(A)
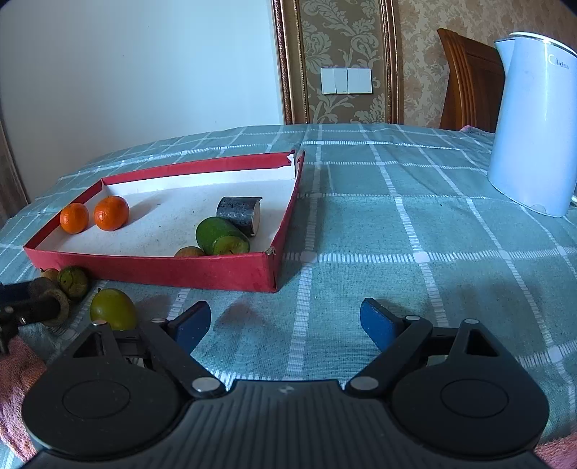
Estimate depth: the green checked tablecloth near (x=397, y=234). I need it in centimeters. 22.3
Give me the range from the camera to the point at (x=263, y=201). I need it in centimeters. 28.5
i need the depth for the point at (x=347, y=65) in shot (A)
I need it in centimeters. 72.1
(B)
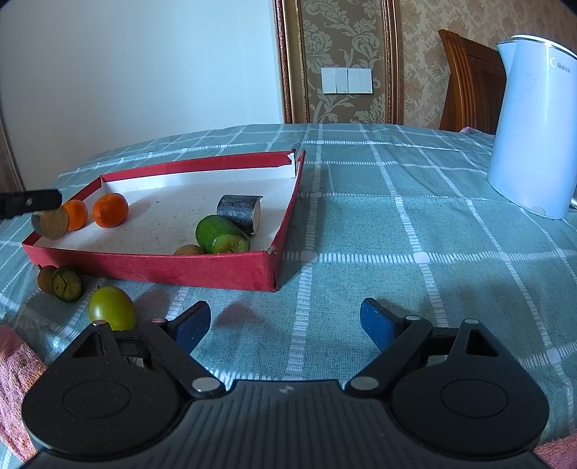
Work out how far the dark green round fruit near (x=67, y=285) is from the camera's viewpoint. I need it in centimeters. 17.2
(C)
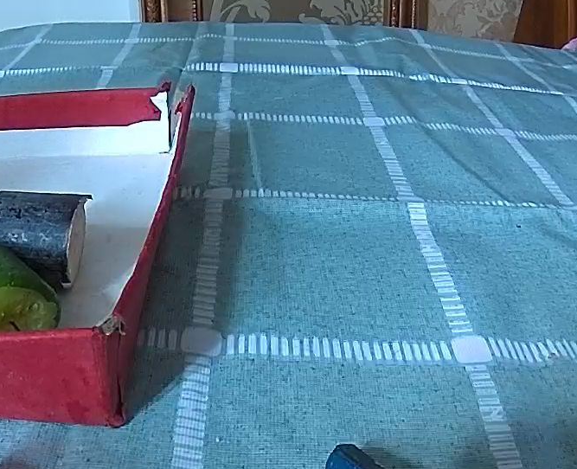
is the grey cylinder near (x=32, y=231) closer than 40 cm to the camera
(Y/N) Y
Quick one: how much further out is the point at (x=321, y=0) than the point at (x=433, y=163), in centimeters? 54.5
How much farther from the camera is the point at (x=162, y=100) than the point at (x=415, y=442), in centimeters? 13.8
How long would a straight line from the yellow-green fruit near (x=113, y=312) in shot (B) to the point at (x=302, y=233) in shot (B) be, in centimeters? 16.3
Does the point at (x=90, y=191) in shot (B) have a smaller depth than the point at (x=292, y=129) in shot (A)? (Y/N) Y
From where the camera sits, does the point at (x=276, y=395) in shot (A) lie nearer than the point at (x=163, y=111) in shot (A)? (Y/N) Y
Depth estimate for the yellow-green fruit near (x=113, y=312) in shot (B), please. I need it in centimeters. 14.0
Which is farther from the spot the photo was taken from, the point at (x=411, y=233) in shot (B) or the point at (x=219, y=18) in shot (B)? point at (x=219, y=18) in shot (B)
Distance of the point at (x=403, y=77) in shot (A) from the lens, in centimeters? 78.8
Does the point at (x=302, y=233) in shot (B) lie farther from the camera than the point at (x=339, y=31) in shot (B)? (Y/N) N
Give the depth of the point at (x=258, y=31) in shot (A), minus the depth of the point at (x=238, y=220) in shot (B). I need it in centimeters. 47.8
